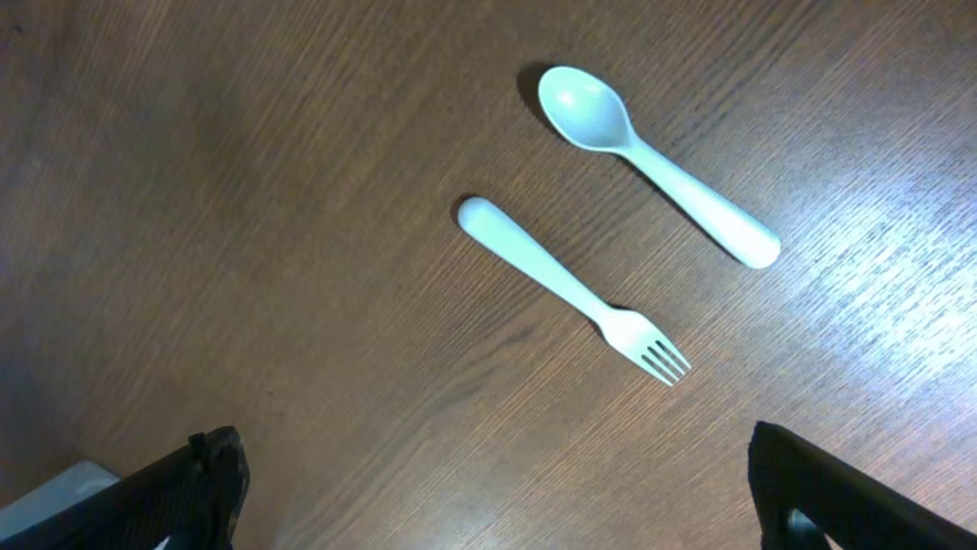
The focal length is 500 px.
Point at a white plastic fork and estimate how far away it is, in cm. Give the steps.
Location: (629, 330)
Edges: (460, 206), (684, 373)
Size in the image = √((684 - 460)² + (373 - 206)²) = 279 px
True size ≈ 16.9 cm
Distance = focal length · true size / size in the image = 500 · 16.9 / 279 = 30.3 cm
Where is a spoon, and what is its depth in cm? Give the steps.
Location: (582, 101)
Edges: (542, 79), (777, 255)
Size in the image = √((777 - 542)² + (255 - 79)²) = 294 px
True size ≈ 16.0 cm
Distance = focal length · true size / size in the image = 500 · 16.0 / 294 = 27.2 cm
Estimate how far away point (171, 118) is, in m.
0.293
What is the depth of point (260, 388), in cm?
33.7
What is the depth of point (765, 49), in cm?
25.1
